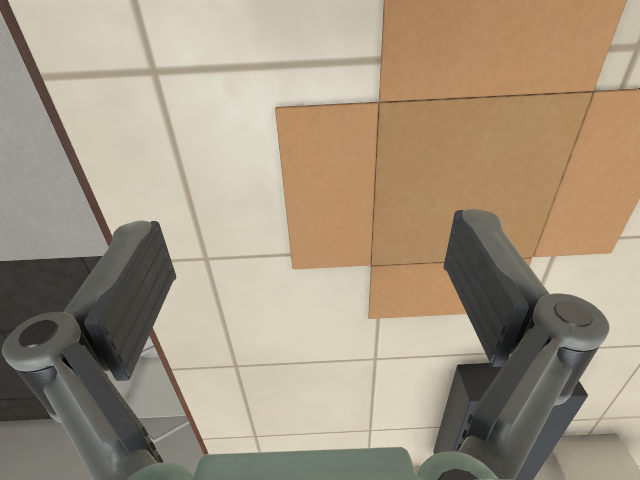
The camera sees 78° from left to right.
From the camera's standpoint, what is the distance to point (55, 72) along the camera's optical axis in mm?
241

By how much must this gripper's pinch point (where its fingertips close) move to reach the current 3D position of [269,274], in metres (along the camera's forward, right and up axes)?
(0.209, -0.040, -0.029)

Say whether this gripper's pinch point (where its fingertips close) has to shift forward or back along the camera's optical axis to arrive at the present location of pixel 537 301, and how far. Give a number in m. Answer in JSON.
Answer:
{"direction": "back", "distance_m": 0.039}

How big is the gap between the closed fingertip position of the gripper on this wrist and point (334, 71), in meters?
0.153

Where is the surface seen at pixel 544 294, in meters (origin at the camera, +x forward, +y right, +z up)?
(0.097, 0.055, -0.013)

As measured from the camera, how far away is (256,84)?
249 mm

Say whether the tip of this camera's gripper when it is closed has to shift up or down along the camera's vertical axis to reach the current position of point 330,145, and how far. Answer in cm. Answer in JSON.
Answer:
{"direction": "up", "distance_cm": 6.6}

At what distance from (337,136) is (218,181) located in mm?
93

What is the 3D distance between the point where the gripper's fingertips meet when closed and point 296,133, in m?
0.149

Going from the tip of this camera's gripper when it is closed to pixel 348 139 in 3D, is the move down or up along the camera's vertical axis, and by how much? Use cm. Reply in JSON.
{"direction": "up", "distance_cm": 7.0}

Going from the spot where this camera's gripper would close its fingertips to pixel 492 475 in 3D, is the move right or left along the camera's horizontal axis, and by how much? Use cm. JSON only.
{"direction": "right", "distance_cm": 3.2}

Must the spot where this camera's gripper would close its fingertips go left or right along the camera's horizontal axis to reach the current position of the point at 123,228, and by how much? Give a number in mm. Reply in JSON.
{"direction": "left", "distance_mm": 58}

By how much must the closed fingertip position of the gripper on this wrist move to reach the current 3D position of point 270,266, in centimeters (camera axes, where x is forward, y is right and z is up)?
(20.3, -3.9, -2.2)

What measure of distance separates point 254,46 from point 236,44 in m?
0.011

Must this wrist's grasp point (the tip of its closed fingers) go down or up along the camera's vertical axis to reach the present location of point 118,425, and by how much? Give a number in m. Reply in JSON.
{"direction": "down", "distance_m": 0.033}

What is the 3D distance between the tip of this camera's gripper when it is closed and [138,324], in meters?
0.058

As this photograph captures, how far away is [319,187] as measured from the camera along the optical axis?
29.1 centimetres

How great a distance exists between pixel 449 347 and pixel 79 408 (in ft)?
1.279

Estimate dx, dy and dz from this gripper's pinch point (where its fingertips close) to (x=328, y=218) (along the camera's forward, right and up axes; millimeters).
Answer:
(172, 11, 18)

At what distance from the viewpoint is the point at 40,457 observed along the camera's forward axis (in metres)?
1.948
